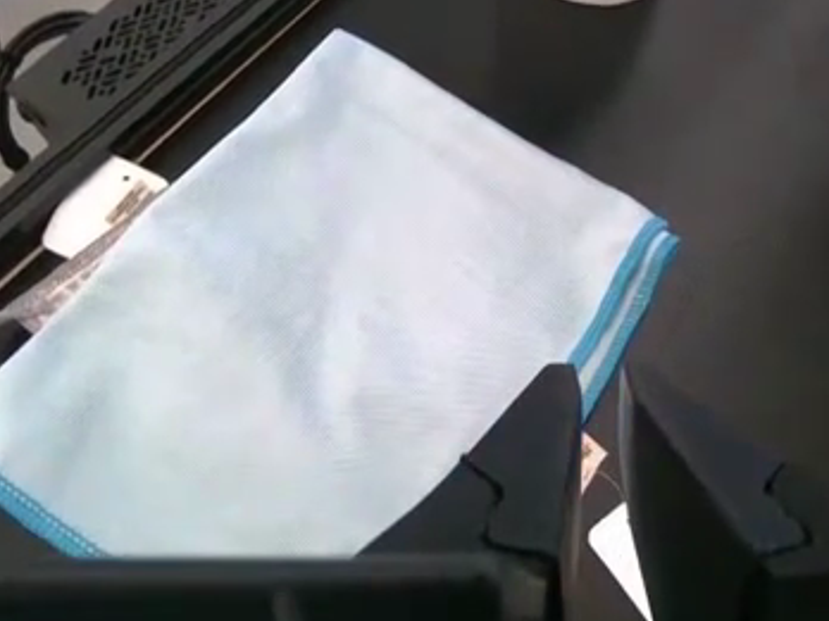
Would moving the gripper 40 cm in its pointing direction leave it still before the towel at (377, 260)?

Nope.

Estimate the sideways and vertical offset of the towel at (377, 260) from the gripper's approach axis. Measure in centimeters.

Left: 7.1 cm / down: 4.5 cm.

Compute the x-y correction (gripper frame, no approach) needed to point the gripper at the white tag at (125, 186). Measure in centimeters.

Left: 19.1 cm / down: 2.7 cm.

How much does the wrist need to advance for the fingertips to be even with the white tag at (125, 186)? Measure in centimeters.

23.6 cm.

